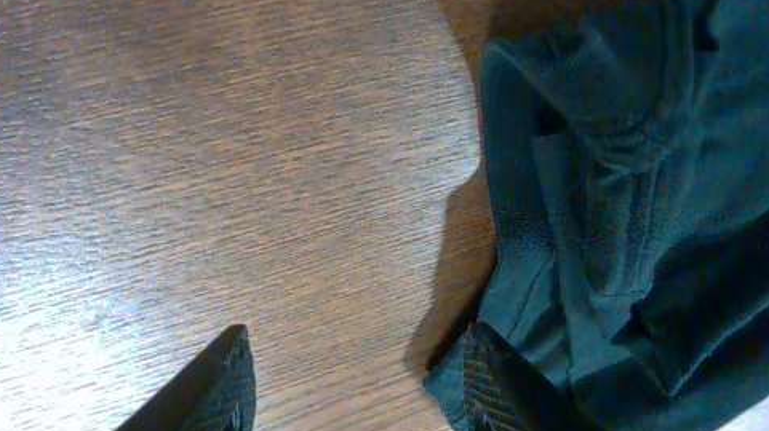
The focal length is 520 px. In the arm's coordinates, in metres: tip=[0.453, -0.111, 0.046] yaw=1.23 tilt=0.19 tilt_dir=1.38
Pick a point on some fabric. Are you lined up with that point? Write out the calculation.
Fabric: pixel (686, 211)
Where the gripper would land: (322, 207)
Error right in the picture ≈ 0.105 m
Error up in the picture ≈ -0.003 m
Picture right, in the arm's axes = (cos(yaw), sin(yaw)) = (cos(1.23), sin(1.23)) = (0.334, 0.942)
Picture up, in the arm's axes = (-sin(yaw), cos(yaw)) = (-0.942, 0.334)
Move = error right × picture right + error up × picture up = 0.105 × (0.334, 0.942) + (-0.003) × (-0.942, 0.334) = (0.038, 0.098) m
New position = tip + move = (0.453, -0.111) + (0.038, 0.098) = (0.491, -0.013) m
Distance to move = √(0.038² + 0.098²) = 0.105 m
Lined up (within 0.02 m)? 0.105 ≥ 0.02, so no
